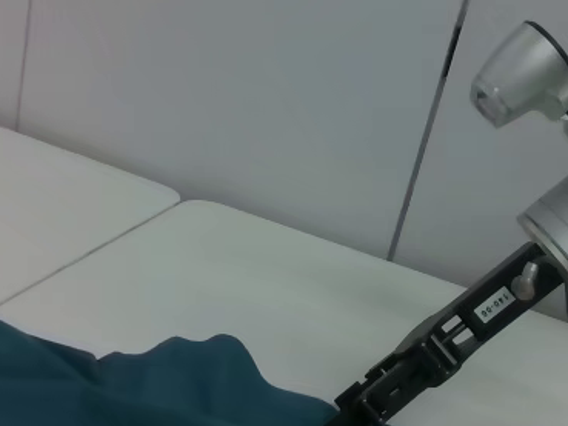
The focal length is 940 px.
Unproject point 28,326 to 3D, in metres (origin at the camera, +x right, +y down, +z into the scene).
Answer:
(-0.158, 0.071, 0.577)

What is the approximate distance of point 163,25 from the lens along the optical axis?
0.83 meters

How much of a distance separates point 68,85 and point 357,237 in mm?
306

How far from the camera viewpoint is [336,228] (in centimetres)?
82.8

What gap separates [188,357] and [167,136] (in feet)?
1.10

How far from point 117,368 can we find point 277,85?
341 mm

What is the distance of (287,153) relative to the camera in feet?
2.70

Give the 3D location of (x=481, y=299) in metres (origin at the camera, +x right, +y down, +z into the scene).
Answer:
(0.103, 0.045, 0.491)

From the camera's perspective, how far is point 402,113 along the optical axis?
2.556 ft

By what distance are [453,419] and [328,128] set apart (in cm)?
30.2

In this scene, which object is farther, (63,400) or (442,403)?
(442,403)

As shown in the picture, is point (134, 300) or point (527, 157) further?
point (527, 157)

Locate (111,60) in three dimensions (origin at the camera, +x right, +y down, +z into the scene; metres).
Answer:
(-0.157, -0.139, 0.855)

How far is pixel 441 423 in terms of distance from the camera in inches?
22.87

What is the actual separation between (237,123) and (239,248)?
4.96 inches

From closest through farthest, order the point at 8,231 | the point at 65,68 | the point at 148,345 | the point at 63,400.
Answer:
1. the point at 63,400
2. the point at 148,345
3. the point at 8,231
4. the point at 65,68

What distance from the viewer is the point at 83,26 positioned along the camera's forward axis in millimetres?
855

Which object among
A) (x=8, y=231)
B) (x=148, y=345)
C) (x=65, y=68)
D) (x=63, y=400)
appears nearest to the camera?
(x=63, y=400)

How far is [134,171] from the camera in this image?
0.88m

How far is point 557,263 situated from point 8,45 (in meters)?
0.60

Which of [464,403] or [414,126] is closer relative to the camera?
[464,403]

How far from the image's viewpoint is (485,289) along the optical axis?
493 millimetres

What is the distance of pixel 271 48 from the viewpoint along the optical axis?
800 mm
